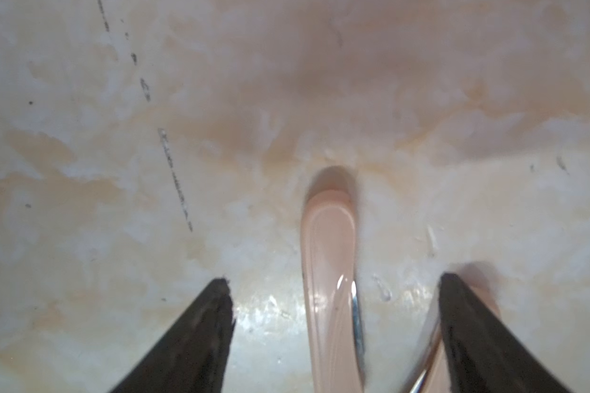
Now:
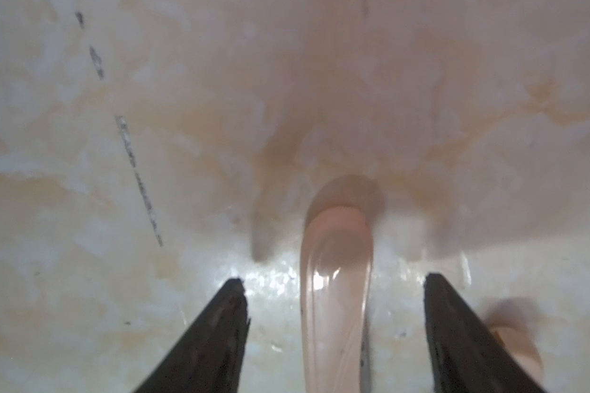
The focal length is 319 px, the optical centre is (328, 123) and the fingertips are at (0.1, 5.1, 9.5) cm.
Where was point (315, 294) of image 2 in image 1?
[313, 266]
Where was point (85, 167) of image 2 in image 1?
[134, 170]
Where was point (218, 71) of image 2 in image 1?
[235, 91]
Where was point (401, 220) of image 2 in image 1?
[378, 199]
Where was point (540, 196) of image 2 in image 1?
[485, 175]
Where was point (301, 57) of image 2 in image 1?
[295, 78]
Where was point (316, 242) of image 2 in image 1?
[313, 221]
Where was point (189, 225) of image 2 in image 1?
[213, 213]
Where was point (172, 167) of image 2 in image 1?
[200, 166]
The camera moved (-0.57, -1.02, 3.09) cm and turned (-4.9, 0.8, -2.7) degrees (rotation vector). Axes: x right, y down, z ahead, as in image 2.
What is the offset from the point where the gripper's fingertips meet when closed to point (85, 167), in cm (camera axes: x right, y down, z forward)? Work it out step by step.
In image 1: (134, 170)
Lens distortion: small
With the camera's turn undone = (134, 170) rotated by (4.9, -0.8, 2.7) degrees = (128, 133)
Shift in x = 128 − 85 = 43 px
Pixels from centre = 128 − 328 = -200 px
Depth = (focal length × move right − pixels from centre × move ahead) ÷ shift = (319 × (-0.57) − (-200) × 3.09) ÷ 43 = (-181.83 − (-618)) ÷ 43 = 436.17 ÷ 43 = 10.1 cm
Right of the camera = (x − centre x) × depth ÷ focal length = (85 − 328) × 10.1 ÷ 319 = -7.7 cm
Down from the camera = (y − centre y) × depth ÷ focal length = (167 − 123) × 10.1 ÷ 319 = 1.4 cm
Offset = (right, down, depth) − fingertips = (-7.7, 1.4, 10.1) − (0.1, 5.1, 9.5) = (-7.8, -3.7, 0.6) cm
Is that point where the fingertips would close? no
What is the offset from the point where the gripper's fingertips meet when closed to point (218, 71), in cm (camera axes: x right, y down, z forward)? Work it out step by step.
In image 1: (235, 91)
Lens distortion: small
With the camera's turn undone = (235, 91) rotated by (4.9, -0.8, 2.7) degrees = (231, 58)
Shift in x = 231 − 218 = 13 px
Pixels from centre = 231 − 328 = -97 px
Depth = (focal length × move right − pixels from centre × move ahead) ÷ shift = (319 × (-0.57) − (-97) × 3.09) ÷ 13 = (-181.83 − (-299.73)) ÷ 13 = 117.9 ÷ 13 = 9.1 cm
Right of the camera = (x − centre x) × depth ÷ focal length = (218 − 328) × 9.1 ÷ 319 = -3.1 cm
Down from the camera = (y − centre y) × depth ÷ focal length = (71 − 123) × 9.1 ÷ 319 = -1.5 cm
Offset = (right, down, depth) − fingertips = (-3.1, -1.5, 9.1) − (0.1, 5.1, 9.5) = (-3.2, -6.6, -0.4) cm
Is that point where the fingertips would close? no
